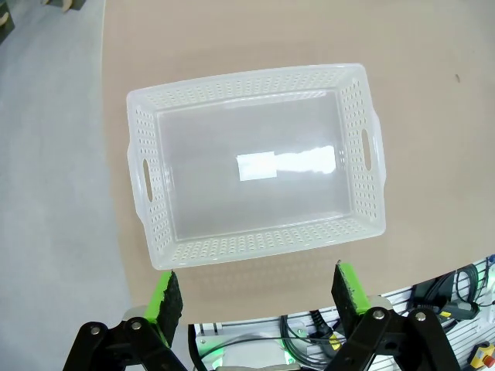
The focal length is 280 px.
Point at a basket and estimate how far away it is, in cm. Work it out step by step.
Location: (247, 77)
Edges: (243, 73), (271, 255)
Size in pixels = √((271 - 243)² + (255 - 73)²) = 184 px
True size ≈ 21.4 cm
Depth = focal length × true size / size in pixels = 280 × 21.4 / 184 = 32.6 cm
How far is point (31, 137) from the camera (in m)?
1.12
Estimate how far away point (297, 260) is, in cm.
39.6
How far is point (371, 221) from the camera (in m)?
0.34
